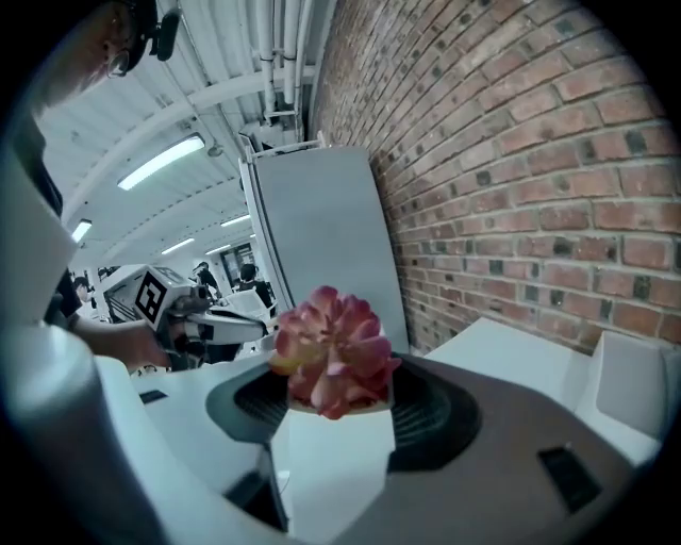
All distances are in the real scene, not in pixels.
The straight-line distance between point (313, 369) and point (223, 264) is 549.7 cm.
Between point (461, 247) and point (298, 348), the one that comes first in depth is point (298, 348).
Of point (439, 282) and point (481, 225), the camera is closer to point (481, 225).
Between point (223, 264) and point (425, 137), the one that comes first in depth is point (425, 137).
Point (313, 369) is at a depth of 6.8 cm.
distance from point (461, 247) to point (481, 225) is roughly 10.3 cm
